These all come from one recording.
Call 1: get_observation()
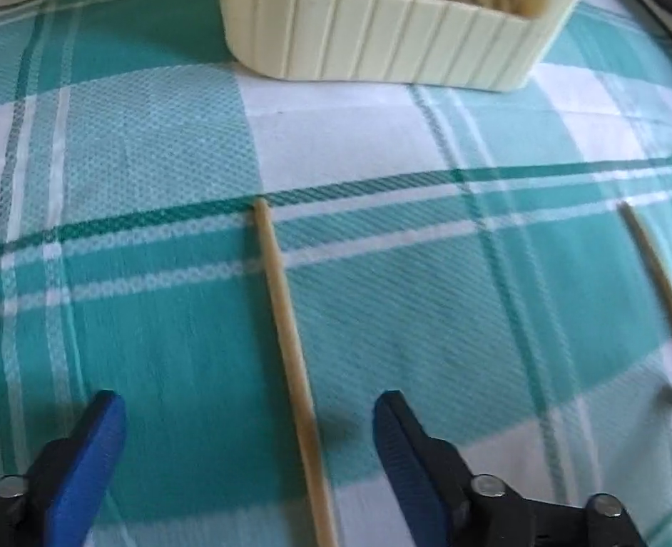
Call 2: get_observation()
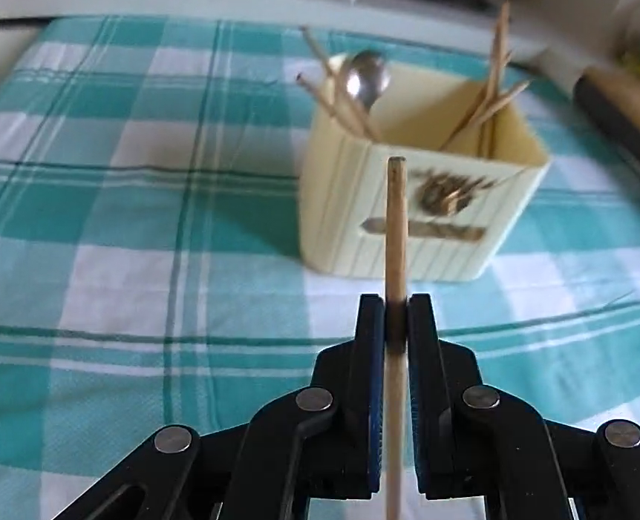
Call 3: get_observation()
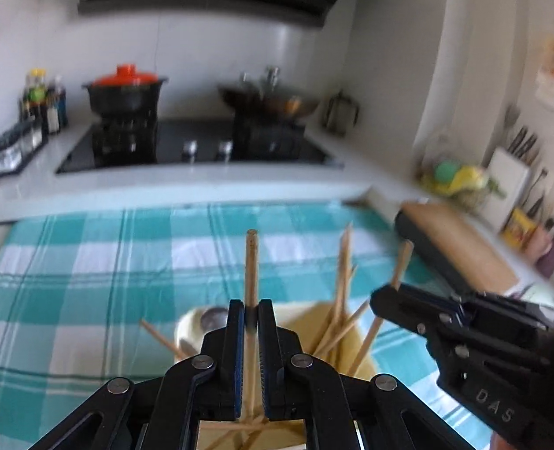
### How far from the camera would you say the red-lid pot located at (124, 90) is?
21.4 inches

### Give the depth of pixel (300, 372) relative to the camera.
2.9 inches

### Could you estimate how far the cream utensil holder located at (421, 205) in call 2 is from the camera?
11.8 inches

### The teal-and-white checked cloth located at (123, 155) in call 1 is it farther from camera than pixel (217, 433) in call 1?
Yes

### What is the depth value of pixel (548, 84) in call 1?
8.8 inches

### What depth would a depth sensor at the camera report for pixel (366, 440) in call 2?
3.0 inches

